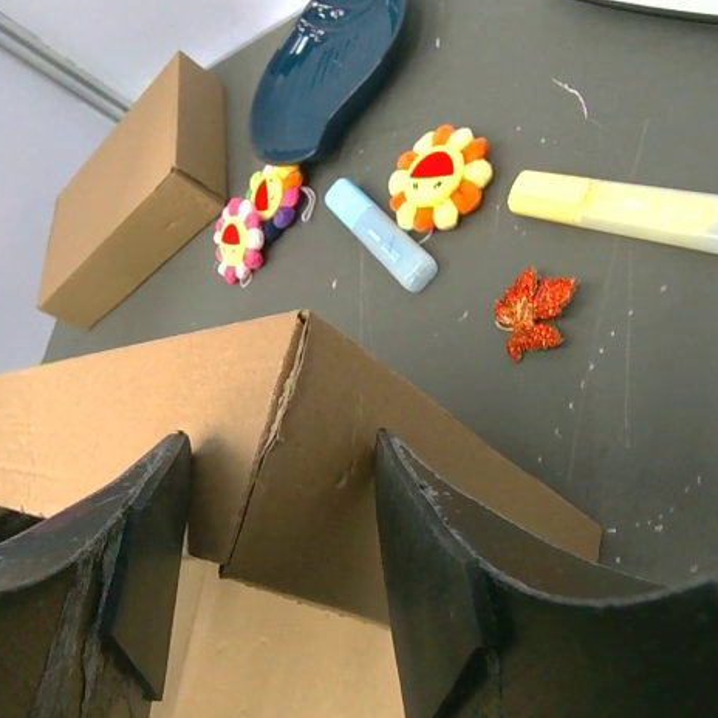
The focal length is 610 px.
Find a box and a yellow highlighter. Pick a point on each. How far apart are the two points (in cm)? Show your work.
Box: at (149, 189), depth ~ 54.9 cm
Yellow highlighter: at (712, 223), depth ~ 24.2 cm
Difference in the image plane ~ 32.1 cm
Depth difference = 54.9 - 24.2 = 30.7 cm
Total distance = sqrt(difference in the image plane**2 + depth difference**2) = sqrt(32.1**2 + 30.7**2) = 44.4 cm
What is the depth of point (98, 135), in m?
0.877
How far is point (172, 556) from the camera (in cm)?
11.6
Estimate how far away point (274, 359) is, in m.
0.137
